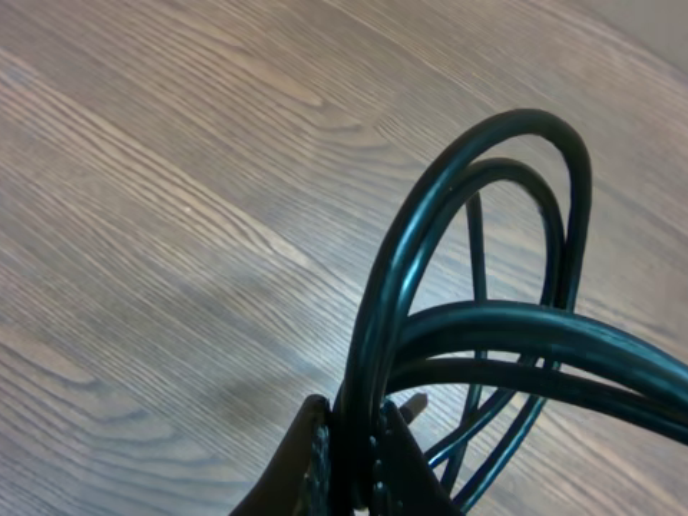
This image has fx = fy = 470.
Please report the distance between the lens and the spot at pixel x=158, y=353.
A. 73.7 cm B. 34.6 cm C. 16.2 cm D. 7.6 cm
B
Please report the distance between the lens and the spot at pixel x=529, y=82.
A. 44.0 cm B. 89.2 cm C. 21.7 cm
A
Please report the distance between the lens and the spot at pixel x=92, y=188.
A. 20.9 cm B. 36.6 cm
B
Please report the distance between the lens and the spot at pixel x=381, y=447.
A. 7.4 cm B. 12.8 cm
A
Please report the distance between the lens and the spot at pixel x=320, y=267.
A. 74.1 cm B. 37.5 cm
B
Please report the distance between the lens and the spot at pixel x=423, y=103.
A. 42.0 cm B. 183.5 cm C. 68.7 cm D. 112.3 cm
A
